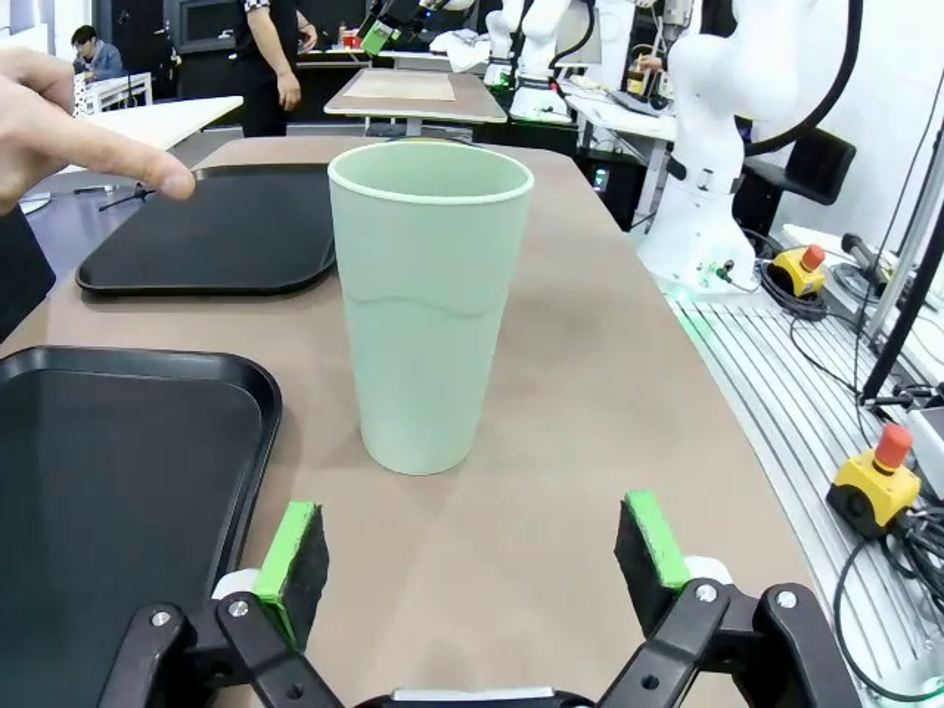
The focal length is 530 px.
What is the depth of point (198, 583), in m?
0.21
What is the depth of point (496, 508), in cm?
27.3
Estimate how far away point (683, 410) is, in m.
0.35
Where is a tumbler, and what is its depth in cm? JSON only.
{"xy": [429, 310], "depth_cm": 21.3}
